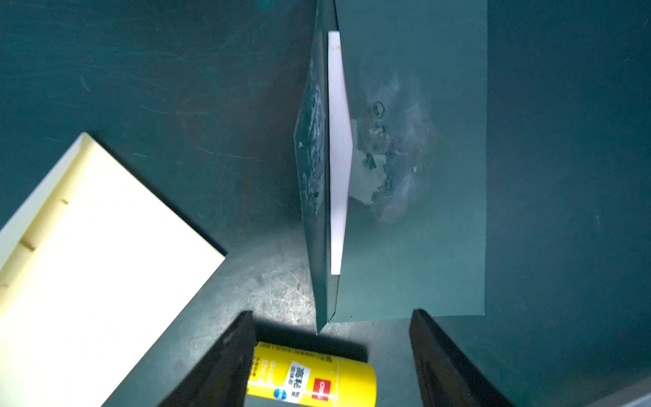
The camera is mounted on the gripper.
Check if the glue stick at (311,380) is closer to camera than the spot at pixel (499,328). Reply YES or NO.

YES

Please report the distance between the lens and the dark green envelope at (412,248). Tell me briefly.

Close to 174 mm.

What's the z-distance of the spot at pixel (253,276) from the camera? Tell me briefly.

Around 168 mm.

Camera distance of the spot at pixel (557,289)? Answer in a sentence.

That's 185 mm.

